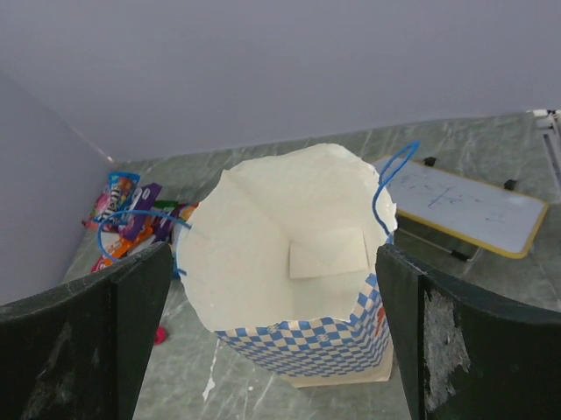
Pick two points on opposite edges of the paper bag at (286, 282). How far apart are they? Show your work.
Physical size ≈ 30.9 cm
Edges: (286, 155), (286, 378)
Size in pixels = 378 − 155 = 223 px
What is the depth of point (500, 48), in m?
0.60
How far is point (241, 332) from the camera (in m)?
0.36
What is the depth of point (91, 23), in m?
0.68
